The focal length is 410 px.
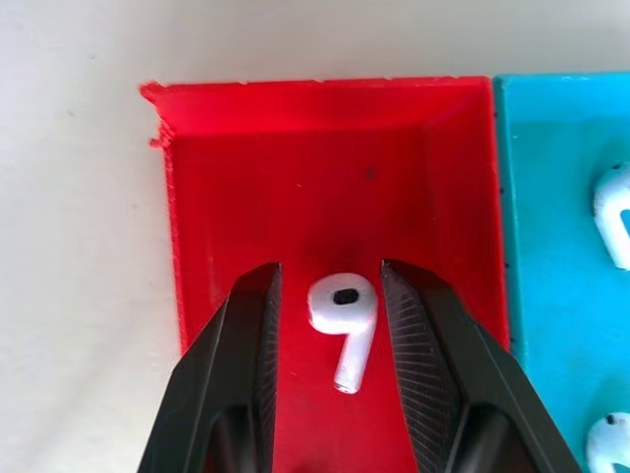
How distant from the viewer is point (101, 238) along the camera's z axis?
0.395 feet

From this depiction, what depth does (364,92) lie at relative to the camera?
3.84 inches

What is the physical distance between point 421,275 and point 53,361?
0.109 metres

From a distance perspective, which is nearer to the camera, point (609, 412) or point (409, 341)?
point (409, 341)

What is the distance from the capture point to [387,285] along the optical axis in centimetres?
9.4

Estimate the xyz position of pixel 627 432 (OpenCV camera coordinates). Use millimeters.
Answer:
(99, 62, 129)

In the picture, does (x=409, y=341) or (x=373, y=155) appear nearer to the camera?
(x=409, y=341)

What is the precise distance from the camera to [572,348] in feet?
0.452

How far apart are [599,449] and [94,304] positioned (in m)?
0.166

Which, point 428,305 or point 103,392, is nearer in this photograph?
point 428,305

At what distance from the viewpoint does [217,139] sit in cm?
11.5

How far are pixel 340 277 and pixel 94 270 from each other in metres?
0.073

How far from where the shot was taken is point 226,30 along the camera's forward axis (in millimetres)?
126

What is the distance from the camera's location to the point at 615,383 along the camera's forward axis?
0.139 metres

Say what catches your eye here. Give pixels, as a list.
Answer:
- red tray [223, 180]

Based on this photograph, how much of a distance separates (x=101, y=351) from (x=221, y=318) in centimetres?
7.1

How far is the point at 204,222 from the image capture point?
0.376 feet

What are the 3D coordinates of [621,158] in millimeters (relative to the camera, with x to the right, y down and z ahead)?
(105, -27, 140)
